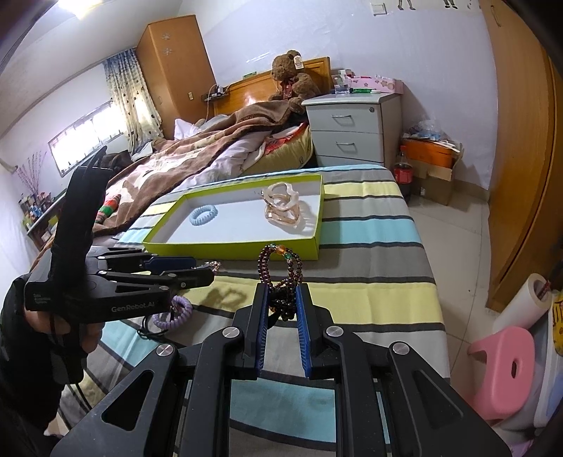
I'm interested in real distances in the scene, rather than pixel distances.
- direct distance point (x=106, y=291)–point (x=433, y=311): 257 millimeters.
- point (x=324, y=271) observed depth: 221 millimeters.
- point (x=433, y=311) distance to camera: 149 millimeters.
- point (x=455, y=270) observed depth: 644 millimeters.
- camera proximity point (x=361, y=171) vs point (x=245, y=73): Point (x=361, y=171).
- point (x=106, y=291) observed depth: 106 millimeters.
